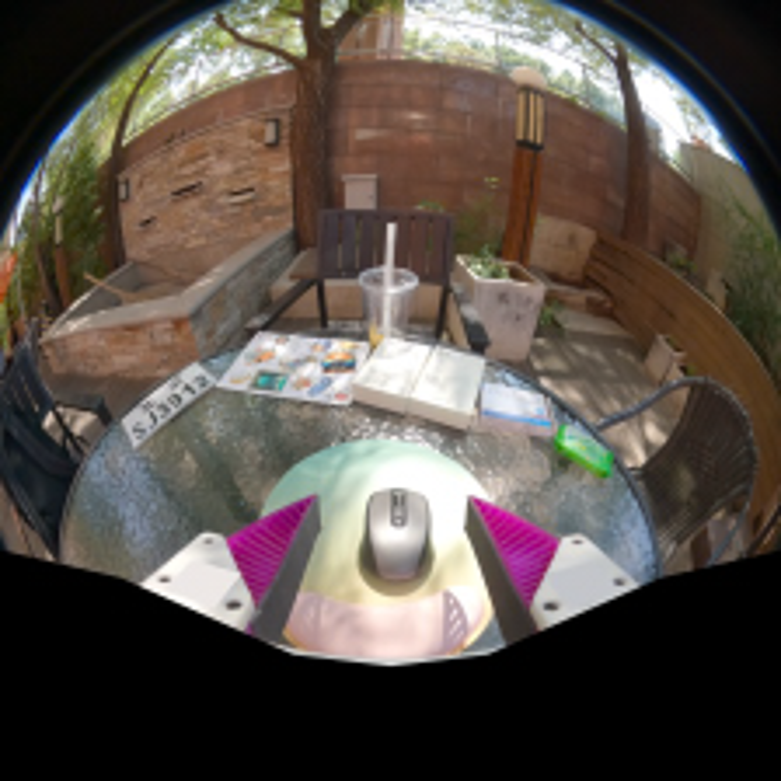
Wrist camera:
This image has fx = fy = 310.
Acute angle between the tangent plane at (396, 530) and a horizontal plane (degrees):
11
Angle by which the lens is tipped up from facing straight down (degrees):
48
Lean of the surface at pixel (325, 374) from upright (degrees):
89
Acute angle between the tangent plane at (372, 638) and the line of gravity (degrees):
87
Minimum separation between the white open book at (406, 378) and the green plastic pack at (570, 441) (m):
0.110
